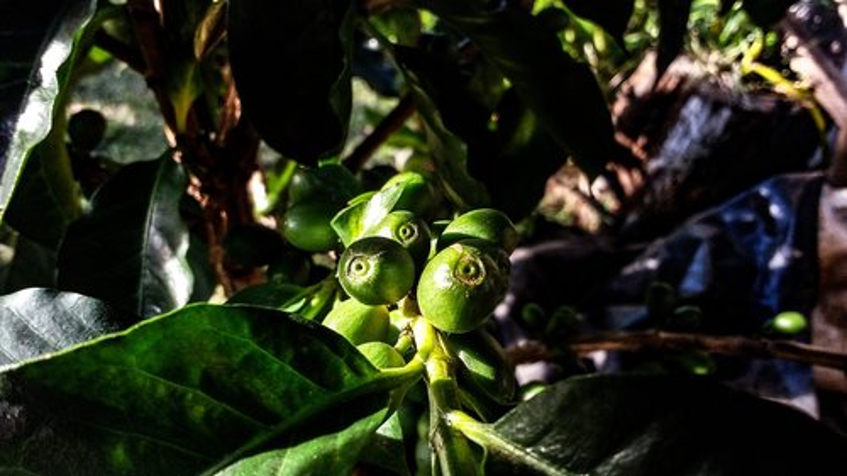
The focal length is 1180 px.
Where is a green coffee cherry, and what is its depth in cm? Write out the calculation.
Location: (463, 285)
Edge pixels: (429, 321), (498, 248)
Span in the image = sqrt((498 - 429)**2 + (321 - 248)**2) = 100 px
Physical span ~ 1.4 cm
Distance = focal length * physical span / span in the image = 1180 * 1.4 / 100 = 16.5 cm
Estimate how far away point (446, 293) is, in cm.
16.8
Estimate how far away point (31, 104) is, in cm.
19.5
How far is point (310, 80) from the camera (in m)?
0.226
